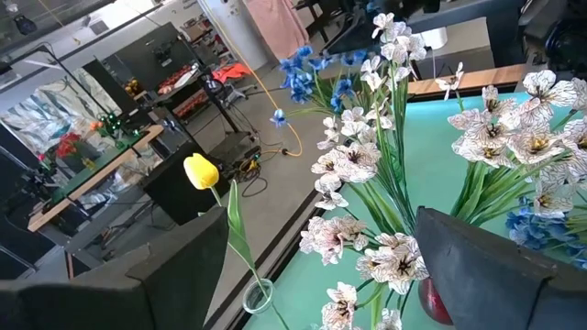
To move the red vase at pixel (x=431, y=301) farther from the frame's centre, would a left or right pan of the camera help?
left

A crop window is centered on the yellow tulip at pixel (x=203, y=173). To re-center it on the red vase at pixel (x=431, y=301), which way should it slide, right or left?
right

